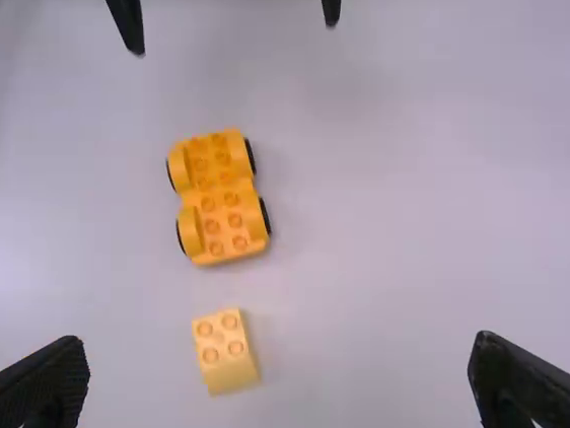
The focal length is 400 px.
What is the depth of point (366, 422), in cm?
24.0
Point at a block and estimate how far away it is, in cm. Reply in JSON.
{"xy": [224, 352], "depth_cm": 24.0}
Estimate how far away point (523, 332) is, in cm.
25.0
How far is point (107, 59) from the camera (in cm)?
34.6
